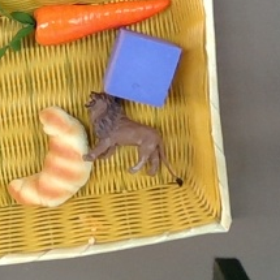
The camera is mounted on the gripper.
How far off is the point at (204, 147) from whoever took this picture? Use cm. 53.2 centimetres
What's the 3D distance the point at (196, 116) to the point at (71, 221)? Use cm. 18.1 centimetres
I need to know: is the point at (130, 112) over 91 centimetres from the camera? no
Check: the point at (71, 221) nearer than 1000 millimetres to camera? yes
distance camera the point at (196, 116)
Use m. 0.536 metres
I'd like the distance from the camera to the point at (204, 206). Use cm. 55.7 centimetres
